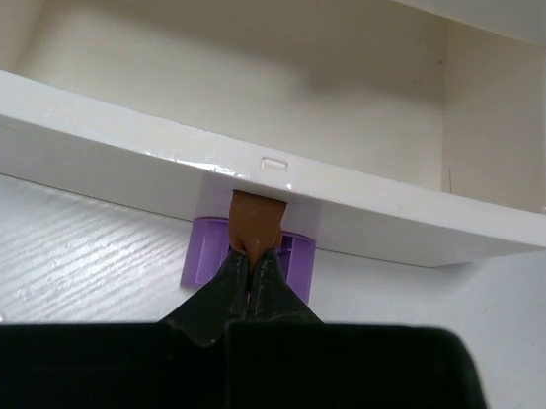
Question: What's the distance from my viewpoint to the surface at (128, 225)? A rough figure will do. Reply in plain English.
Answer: 18 cm from the camera.

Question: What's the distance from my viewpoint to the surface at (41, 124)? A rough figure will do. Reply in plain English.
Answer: 11 cm from the camera.

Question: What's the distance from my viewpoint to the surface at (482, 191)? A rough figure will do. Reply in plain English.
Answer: 20 cm from the camera.

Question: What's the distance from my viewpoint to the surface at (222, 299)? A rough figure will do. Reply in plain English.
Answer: 9 cm from the camera.

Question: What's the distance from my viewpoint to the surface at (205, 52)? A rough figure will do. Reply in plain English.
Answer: 22 cm from the camera.

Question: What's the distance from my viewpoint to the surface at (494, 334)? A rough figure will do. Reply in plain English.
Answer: 22 cm from the camera.

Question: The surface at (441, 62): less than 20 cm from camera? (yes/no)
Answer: no

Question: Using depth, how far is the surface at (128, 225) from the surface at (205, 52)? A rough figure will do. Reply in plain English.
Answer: ~10 cm

